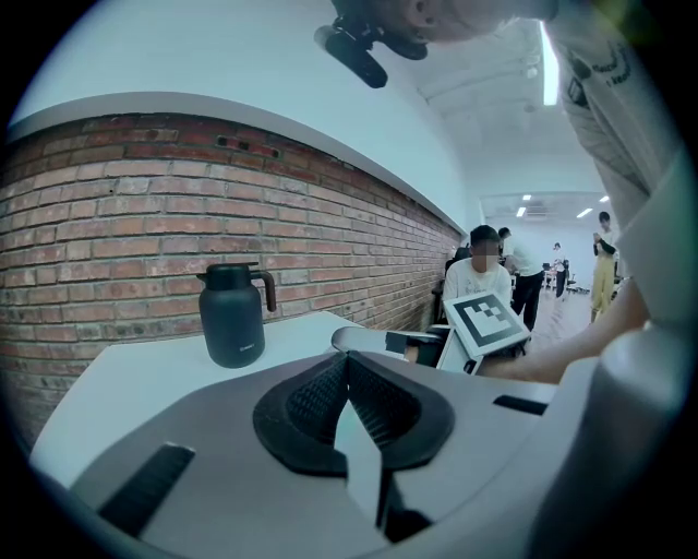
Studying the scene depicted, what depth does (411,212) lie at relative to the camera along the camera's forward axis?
1163 mm

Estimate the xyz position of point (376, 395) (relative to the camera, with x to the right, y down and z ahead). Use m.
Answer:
(0.016, 0.065, 0.077)

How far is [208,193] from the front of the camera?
0.377m

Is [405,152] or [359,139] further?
[405,152]

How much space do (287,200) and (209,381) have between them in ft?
1.900

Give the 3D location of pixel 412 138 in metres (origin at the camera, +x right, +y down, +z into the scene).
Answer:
(0.455, -0.956, 0.899)

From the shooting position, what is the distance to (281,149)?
1.655 ft

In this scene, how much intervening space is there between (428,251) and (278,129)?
1423 millimetres

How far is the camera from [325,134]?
473 millimetres

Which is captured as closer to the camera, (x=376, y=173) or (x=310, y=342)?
(x=310, y=342)

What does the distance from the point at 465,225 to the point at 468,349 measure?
2745mm

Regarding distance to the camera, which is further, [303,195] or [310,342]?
[303,195]

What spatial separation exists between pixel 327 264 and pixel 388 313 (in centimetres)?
57.3

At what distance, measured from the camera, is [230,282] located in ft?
0.922

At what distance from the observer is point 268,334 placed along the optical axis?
453 millimetres

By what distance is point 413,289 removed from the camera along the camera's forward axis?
1.260 metres

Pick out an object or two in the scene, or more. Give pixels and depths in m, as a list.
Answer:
- dark kettle (233, 314): 0.277 m

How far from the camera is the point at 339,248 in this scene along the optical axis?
2.394 feet
